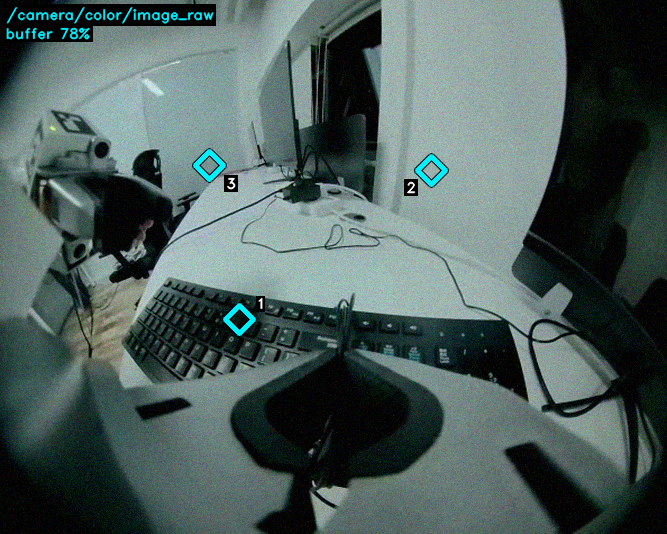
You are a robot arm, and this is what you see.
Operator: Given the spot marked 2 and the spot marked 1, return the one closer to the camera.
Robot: The spot marked 1
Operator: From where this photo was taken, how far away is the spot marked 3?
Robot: 172.4cm
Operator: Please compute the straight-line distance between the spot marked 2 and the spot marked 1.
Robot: 51.3cm
